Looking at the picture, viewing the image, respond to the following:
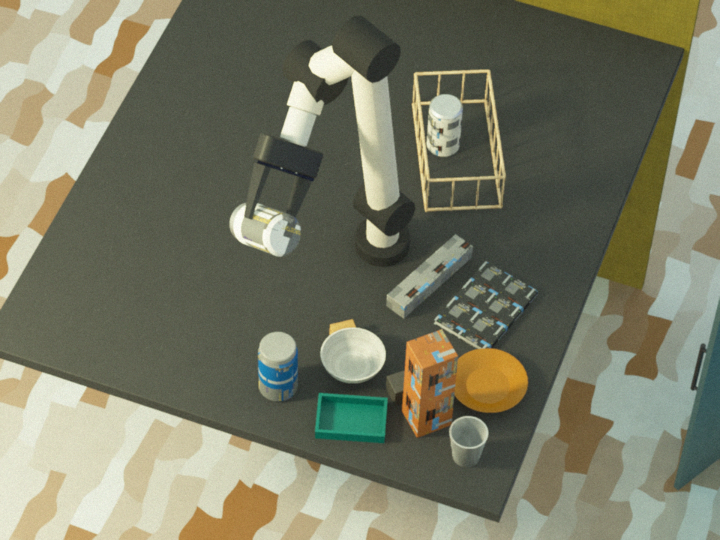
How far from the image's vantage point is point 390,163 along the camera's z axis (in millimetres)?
4340

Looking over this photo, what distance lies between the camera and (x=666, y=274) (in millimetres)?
5623

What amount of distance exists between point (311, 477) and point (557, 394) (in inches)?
23.96

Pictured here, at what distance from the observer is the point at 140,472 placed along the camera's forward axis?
5248 millimetres

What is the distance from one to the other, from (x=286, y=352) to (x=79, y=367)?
41.4cm

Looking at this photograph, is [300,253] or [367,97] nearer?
[367,97]

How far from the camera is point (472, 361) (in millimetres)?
4415

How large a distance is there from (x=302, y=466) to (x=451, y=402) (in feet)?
3.448

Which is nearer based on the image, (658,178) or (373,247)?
(373,247)

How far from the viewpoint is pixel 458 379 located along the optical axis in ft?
14.403

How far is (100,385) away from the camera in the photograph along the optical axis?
4.384 meters

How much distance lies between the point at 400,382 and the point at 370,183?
1.232 ft

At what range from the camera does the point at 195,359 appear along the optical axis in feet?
14.494

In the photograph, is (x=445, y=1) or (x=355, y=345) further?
(x=445, y=1)

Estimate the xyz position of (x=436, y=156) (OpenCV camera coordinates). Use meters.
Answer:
(0.155, -0.229, 4.737)

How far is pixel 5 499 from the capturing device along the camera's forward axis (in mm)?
5197

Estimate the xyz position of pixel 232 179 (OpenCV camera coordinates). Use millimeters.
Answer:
(-253, -180, 4687)
